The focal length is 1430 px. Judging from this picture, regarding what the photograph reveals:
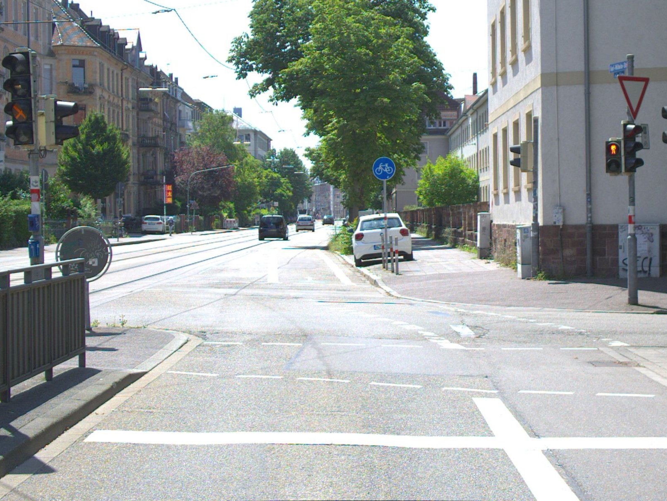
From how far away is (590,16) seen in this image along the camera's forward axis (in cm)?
2843

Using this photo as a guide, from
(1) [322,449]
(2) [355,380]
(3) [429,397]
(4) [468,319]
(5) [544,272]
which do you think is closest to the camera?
(1) [322,449]

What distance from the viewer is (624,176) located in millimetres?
23810

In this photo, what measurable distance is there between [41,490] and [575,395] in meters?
5.94

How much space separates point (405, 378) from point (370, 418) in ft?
9.67

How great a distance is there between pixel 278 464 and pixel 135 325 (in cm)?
979

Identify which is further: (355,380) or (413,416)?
(355,380)

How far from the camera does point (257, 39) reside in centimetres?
6690

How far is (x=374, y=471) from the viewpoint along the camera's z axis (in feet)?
28.3

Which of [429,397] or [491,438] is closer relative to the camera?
[491,438]

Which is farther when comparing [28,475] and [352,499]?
[28,475]

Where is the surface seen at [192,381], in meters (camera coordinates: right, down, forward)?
(-1.32, 1.21, 13.38)

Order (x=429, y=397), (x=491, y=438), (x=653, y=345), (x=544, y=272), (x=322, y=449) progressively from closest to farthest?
1. (x=322, y=449)
2. (x=491, y=438)
3. (x=429, y=397)
4. (x=653, y=345)
5. (x=544, y=272)

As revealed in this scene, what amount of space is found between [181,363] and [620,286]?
548 inches

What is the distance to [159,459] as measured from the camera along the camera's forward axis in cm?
899

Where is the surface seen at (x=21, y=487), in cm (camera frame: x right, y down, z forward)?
(-176, 132, 810)

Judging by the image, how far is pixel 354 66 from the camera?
56452 millimetres

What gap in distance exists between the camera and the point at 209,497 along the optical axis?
25.6 ft

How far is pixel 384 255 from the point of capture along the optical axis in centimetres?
4124

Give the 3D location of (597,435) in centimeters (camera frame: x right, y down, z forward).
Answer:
(189, 131, 1021)

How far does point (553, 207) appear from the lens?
1148 inches

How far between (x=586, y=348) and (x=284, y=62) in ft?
166

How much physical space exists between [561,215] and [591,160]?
124cm
